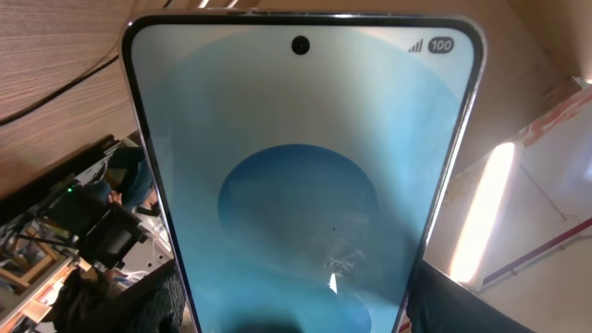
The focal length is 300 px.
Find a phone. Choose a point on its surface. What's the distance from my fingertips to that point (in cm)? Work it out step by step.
Where the fingertips would meet: at (293, 273), depth ~ 9.5 cm
Phone: at (302, 107), depth ~ 6.9 cm
Forward = object depth - fingertip depth = 6.9 - 9.5 = -2.6 cm
Right of the fingertips ~ 0.2 cm
Down from the fingertips ~ -4.7 cm
Straight-line distance = sqrt(forward**2 + right**2 + down**2) = sqrt((-2.6)**2 + 0.2**2 + (-4.7)**2) = 5.4 cm
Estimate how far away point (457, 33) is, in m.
0.061
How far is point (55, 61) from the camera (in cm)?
26.2
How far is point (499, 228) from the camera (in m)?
2.413
